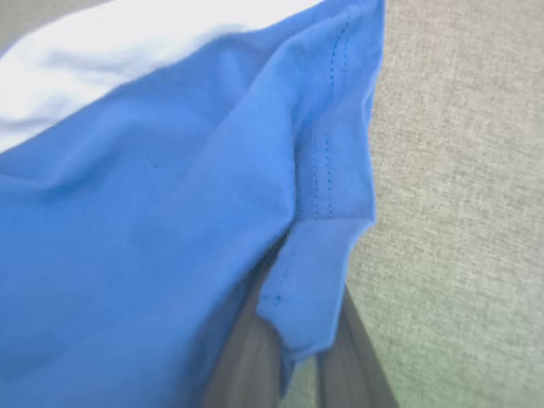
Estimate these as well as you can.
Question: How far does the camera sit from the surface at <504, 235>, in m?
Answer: ~0.093 metres

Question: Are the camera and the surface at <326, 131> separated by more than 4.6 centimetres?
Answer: yep

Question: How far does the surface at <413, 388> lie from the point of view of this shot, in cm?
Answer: ~8.6 centimetres

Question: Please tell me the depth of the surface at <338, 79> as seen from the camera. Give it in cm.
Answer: ~10.5 centimetres

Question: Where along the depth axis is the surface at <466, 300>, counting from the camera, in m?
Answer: ~0.090 metres

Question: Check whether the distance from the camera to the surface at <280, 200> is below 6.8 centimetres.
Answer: nope

